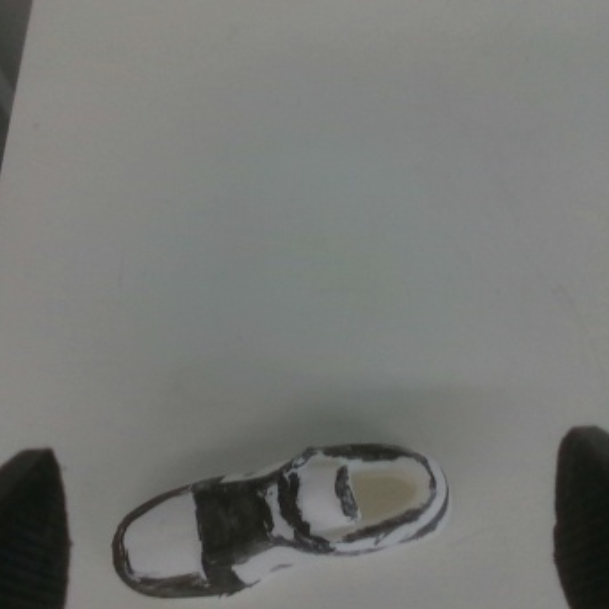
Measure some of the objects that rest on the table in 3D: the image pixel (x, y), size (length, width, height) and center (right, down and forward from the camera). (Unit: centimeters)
1. black and white shoe: [221, 535], [15.6, 4.8, 7.1], [-1.3, 10.4, 38.6] cm

